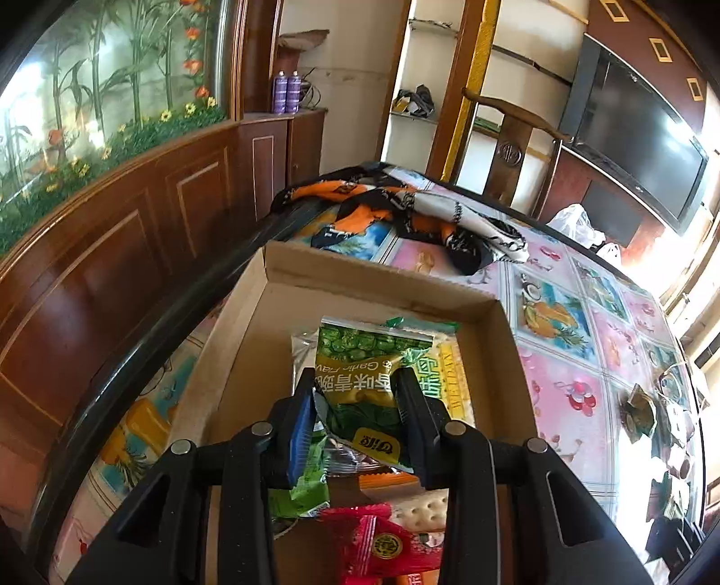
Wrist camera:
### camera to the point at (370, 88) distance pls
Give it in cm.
Approximately 115.7 cm.

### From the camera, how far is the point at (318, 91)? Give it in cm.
Approximately 122.5 cm.

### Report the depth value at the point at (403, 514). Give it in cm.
Approximately 10.9 cm.

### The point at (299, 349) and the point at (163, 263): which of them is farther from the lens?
The point at (163, 263).

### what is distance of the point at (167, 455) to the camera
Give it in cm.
Approximately 5.8 cm.

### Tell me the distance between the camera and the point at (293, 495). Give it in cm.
Approximately 10.4 cm.

